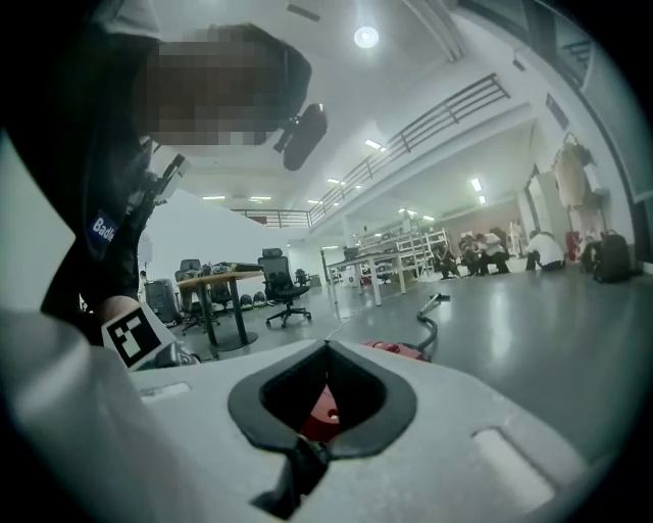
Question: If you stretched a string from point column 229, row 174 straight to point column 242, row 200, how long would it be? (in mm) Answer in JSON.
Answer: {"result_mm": 2097}

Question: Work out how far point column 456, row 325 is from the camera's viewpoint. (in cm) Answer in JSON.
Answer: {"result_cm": 95.1}

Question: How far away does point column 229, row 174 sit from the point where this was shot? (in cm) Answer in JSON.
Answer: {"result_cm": 562.8}

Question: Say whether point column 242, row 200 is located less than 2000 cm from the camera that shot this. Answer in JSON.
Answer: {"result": true}

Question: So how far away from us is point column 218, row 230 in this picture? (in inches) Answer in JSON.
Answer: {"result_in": 139.1}

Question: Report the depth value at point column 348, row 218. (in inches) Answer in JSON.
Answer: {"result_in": 203.0}

